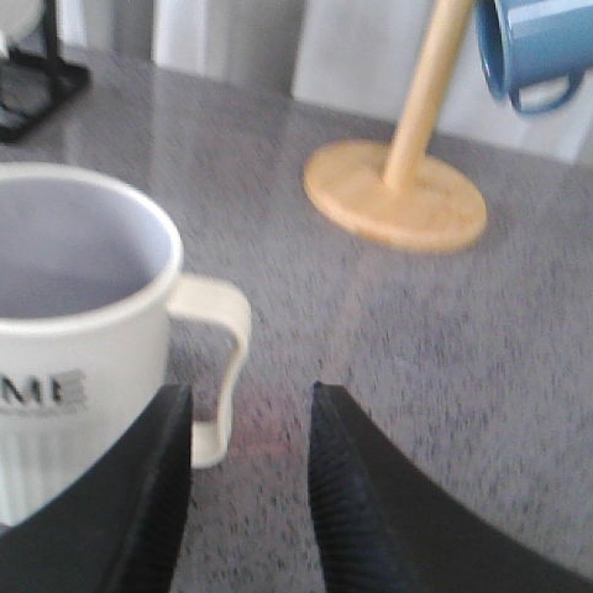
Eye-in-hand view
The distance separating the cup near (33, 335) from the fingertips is 3in.
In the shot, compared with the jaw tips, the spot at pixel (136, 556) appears lower.
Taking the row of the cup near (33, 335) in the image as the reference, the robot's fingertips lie below it.
